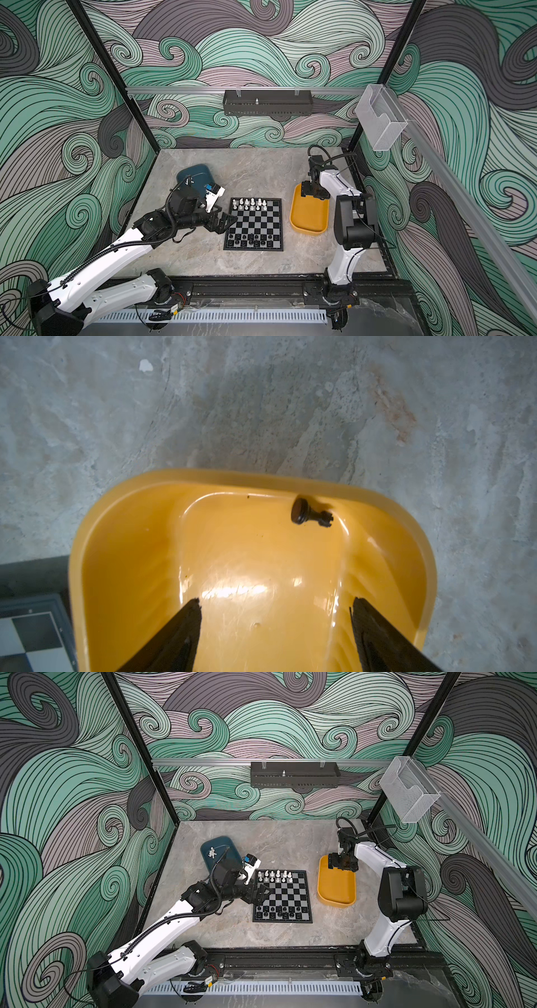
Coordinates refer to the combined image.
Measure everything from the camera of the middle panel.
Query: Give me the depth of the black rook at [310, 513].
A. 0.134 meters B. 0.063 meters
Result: A.
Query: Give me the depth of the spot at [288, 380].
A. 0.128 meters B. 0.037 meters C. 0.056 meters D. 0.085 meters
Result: A.
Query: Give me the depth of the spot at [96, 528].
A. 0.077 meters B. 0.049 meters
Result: A.
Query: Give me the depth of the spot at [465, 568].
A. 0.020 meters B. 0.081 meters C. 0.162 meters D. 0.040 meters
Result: C.
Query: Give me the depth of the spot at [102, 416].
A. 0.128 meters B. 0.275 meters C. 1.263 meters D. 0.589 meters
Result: A.
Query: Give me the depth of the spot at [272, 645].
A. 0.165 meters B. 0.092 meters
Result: A.
